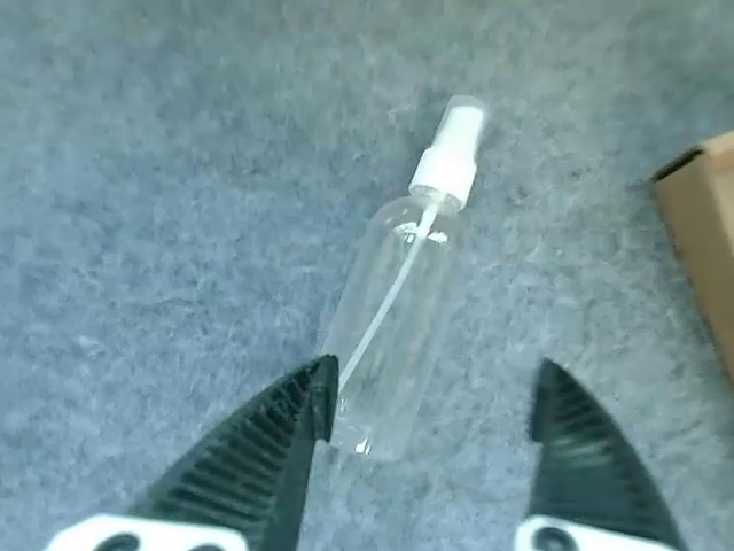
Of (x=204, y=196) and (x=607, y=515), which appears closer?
(x=607, y=515)

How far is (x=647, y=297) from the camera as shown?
206 mm

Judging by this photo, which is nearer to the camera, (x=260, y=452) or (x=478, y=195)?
(x=260, y=452)

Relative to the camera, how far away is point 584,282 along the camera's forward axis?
20.9cm

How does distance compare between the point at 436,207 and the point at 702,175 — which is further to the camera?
the point at 436,207

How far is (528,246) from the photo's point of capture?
0.213 meters

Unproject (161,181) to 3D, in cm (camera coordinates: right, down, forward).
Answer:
(-10.0, -4.3, 23.5)

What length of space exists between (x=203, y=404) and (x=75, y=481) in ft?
0.219

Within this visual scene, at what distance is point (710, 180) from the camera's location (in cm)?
16.9

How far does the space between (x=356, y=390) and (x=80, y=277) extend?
0.135m

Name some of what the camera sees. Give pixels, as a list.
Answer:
- clear bottle [396, 310]

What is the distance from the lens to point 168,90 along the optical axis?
0.240m

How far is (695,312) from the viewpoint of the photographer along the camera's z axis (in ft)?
0.666

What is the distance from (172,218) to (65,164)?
0.060m

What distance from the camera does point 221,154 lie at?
233 mm

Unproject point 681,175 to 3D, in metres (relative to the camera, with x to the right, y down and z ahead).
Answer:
(0.107, -0.036, 0.185)

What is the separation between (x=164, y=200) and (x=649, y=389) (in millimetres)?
219

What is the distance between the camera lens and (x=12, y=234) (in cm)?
24.1
